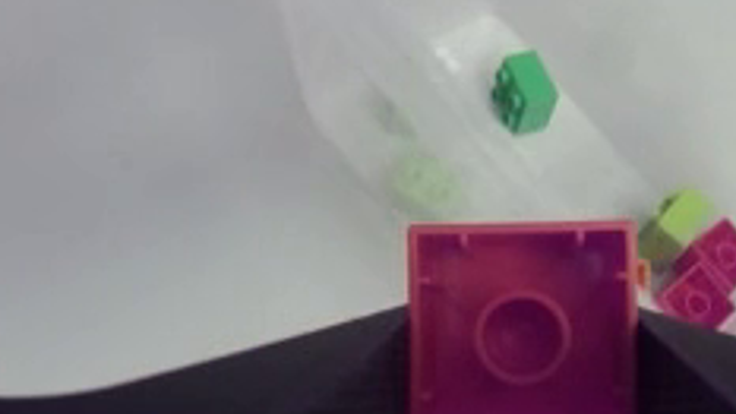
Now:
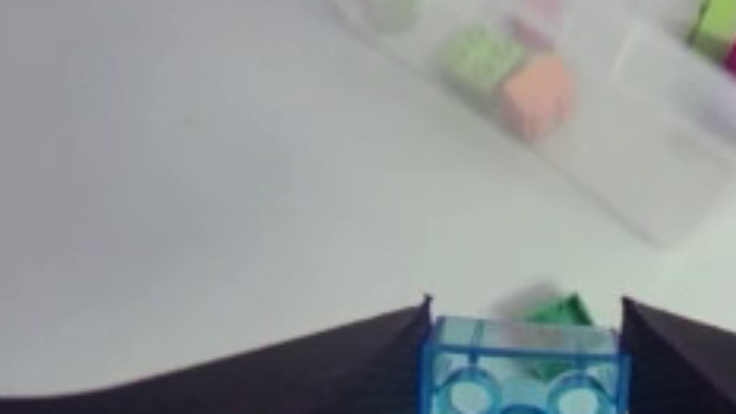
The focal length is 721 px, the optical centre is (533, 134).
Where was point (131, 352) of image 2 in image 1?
out of view
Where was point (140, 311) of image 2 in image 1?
[15, 325]
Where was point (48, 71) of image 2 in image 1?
[6, 50]
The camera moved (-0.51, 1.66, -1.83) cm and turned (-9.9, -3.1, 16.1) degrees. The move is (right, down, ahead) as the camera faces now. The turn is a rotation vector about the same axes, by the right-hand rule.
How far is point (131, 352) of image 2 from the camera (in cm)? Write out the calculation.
Match in image 1: out of view, so can't triangulate
Depth: about 30.7 cm
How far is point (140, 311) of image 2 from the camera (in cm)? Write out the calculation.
Match in image 1: (15, 325)
Lens distortion: too large to triangulate
Depth: about 31.7 cm
